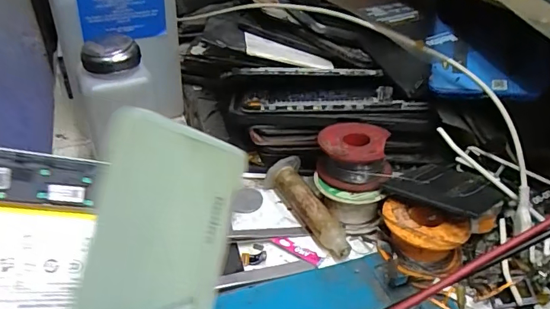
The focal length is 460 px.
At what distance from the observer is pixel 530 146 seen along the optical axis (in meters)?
0.335

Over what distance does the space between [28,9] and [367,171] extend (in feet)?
4.122

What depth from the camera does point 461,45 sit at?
34.7cm

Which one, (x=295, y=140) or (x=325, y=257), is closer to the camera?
(x=325, y=257)

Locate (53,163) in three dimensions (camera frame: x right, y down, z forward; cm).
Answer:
(-8.9, 0.4, 18.0)

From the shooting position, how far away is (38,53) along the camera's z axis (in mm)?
1278

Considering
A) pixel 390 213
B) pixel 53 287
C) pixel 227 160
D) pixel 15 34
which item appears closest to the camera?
pixel 227 160

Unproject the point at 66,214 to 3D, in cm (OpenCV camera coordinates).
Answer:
(-8.1, 2.3, 17.6)

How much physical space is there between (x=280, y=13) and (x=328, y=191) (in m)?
0.175

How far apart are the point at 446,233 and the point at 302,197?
9.6cm

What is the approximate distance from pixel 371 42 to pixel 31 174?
290 millimetres

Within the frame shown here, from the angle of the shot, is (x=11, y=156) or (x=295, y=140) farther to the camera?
(x=295, y=140)

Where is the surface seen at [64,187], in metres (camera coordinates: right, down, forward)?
(-0.083, 0.013, 0.179)

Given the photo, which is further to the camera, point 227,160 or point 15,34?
point 15,34

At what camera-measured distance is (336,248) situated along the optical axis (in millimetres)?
302

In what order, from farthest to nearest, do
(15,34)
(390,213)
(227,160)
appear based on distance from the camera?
1. (15,34)
2. (390,213)
3. (227,160)

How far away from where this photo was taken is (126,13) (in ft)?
1.195

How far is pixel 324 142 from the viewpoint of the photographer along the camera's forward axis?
320mm

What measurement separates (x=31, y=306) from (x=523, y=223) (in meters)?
0.285

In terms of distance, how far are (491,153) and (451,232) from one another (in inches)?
3.50

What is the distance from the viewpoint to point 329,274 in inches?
11.59

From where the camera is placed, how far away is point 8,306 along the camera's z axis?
6.06 inches

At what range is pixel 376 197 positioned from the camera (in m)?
0.309
